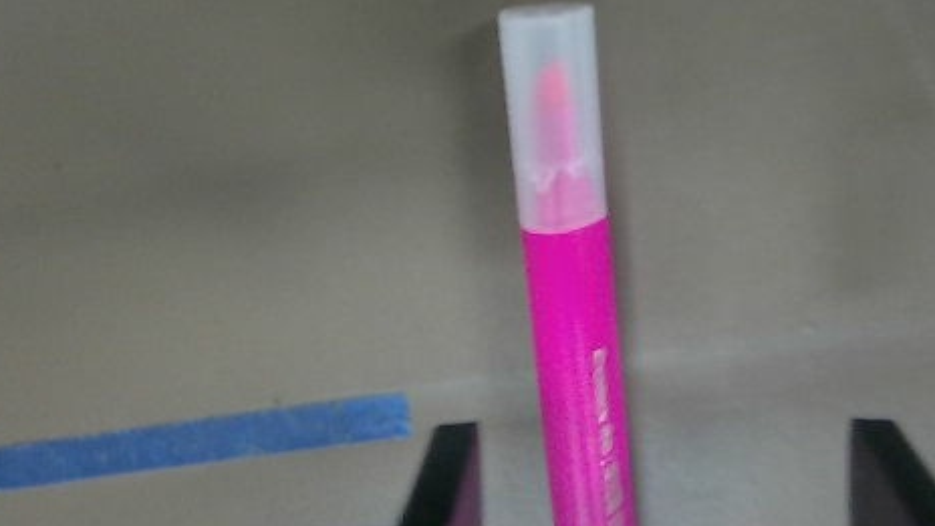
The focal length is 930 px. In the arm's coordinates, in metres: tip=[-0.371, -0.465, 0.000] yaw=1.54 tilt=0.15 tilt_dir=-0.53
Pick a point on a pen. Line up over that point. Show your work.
Pen: at (581, 410)
Spot straight below the gripper: (662, 408)
Error right in the picture ≈ -0.014 m
Error up in the picture ≈ 0.006 m
Picture right, in the arm's axes = (cos(yaw), sin(yaw)) = (cos(1.54), sin(1.54)) = (0.031, 1.000)
Picture up, in the arm's axes = (-sin(yaw), cos(yaw)) = (-1.000, 0.031)
Move = error right × picture right + error up × picture up = -0.014 × (0.031, 1.000) + 0.006 × (-1.000, 0.031) = (-0.006, -0.014) m
Target = tip + move = (-0.371, -0.465) + (-0.006, -0.014) = (-0.377, -0.479) m
Distance to move = √((-0.006)² + (-0.014)²) = 0.015 m
Already lined up (within 0.02 m)? 0.015 < 0.02, so yes
